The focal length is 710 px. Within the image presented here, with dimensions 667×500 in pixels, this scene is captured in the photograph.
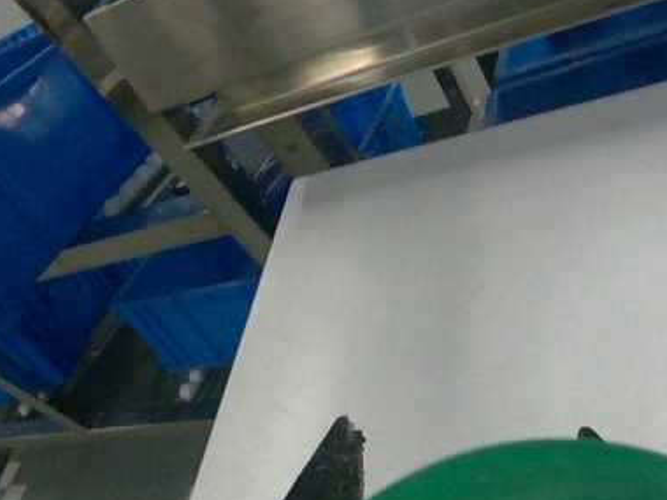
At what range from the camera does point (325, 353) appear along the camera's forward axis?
1.433ft

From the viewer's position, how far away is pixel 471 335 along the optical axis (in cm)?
38.7

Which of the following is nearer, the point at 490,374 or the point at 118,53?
the point at 490,374

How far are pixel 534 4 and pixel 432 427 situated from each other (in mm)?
236

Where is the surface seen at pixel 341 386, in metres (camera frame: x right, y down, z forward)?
(0.005, 0.081, 0.412)

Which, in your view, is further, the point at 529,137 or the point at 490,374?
the point at 529,137

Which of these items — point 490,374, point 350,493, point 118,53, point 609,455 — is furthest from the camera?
point 118,53

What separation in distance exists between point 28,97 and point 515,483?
861 mm

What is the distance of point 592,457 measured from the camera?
6.5 centimetres

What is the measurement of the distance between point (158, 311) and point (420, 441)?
906 millimetres

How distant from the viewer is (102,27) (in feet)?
1.501

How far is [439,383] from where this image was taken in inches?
14.84

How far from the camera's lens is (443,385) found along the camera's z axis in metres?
0.375

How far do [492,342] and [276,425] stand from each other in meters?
0.139

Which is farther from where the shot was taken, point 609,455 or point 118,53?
point 118,53

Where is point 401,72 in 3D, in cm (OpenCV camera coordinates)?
(4.3, -11.0, 44.0)

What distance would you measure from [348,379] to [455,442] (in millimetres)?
83

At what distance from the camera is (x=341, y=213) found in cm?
52.0

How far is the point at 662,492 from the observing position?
0.202 ft

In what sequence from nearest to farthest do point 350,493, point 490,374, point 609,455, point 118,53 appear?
point 609,455
point 350,493
point 490,374
point 118,53

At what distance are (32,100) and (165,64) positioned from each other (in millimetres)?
433

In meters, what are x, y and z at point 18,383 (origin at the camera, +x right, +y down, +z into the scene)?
(-0.557, 0.239, 1.293)

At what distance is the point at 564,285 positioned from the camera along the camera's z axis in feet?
1.234
